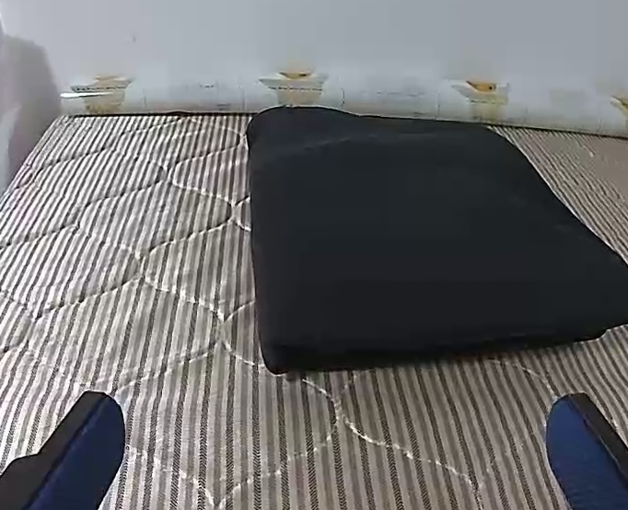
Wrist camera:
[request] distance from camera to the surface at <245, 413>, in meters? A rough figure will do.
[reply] Looks like 0.36 m.
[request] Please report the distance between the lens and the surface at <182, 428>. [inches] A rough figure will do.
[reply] It's roughly 14 in from the lens.
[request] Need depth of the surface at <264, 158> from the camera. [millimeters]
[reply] 499 mm.
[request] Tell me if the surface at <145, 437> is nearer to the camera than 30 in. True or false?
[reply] true
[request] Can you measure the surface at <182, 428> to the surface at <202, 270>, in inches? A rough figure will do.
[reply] Somewhere around 6 in.
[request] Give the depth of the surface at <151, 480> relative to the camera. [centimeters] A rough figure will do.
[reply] 31 cm.
